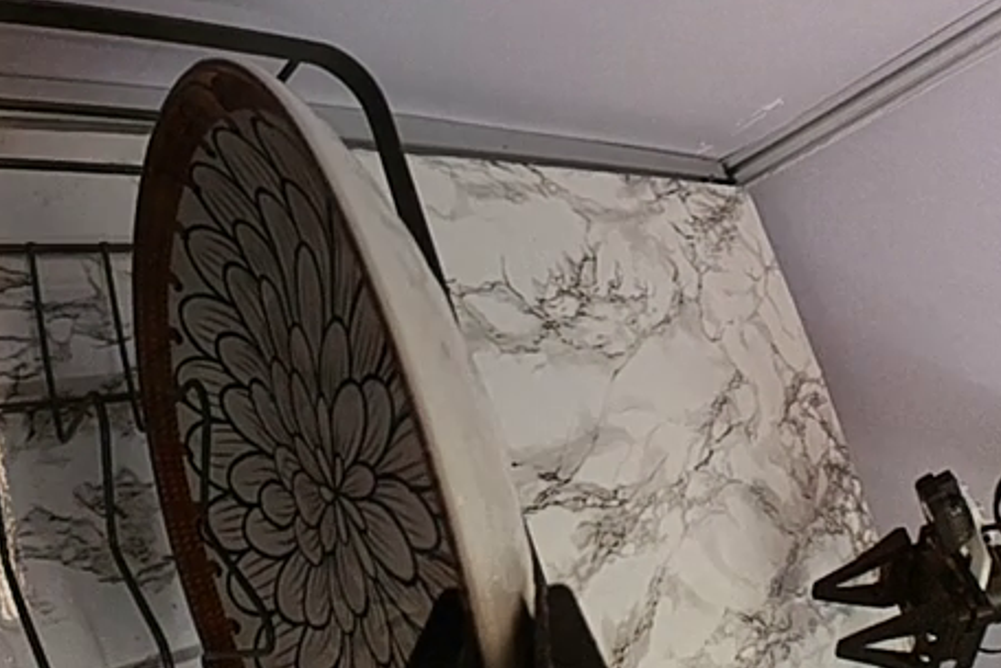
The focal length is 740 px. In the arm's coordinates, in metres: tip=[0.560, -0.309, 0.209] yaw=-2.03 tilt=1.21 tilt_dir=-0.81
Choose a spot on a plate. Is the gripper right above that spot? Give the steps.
Plate: pixel (282, 403)
Spot straight below the gripper: (132, 645)
Gap right in the image ≈ -0.004 m
Gap up in the image ≈ 0.057 m
Image right, in the arm's axes = (cos(yaw), sin(yaw)) = (cos(-2.03), sin(-2.03)) = (-0.443, -0.896)
Image up, in the arm's axes = (-sin(yaw), cos(yaw)) = (0.896, -0.443)
Move = gap right × image right + gap up × image up = -0.004 × (-0.443, -0.896) + 0.057 × (0.896, -0.443) = (0.053, -0.022) m
Target = tip + move = (0.560, -0.309) + (0.053, -0.022) = (0.613, -0.331) m
Length of the move = √(0.053² + (-0.022)²) = 0.057 m
Lined up (within 0.02 m)? 0.057 ≥ 0.02, so no
